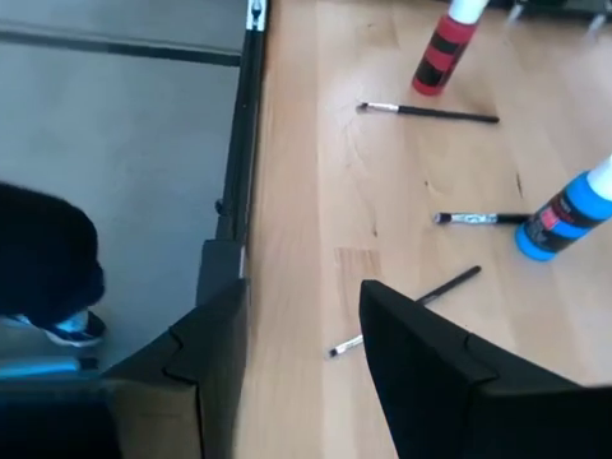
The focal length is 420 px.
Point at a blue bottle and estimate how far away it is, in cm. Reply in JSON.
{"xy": [593, 198], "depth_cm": 27.1}
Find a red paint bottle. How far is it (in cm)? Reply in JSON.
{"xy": [457, 26], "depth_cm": 35.7}
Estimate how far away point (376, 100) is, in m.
0.412
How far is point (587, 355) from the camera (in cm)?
29.2
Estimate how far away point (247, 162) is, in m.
0.351
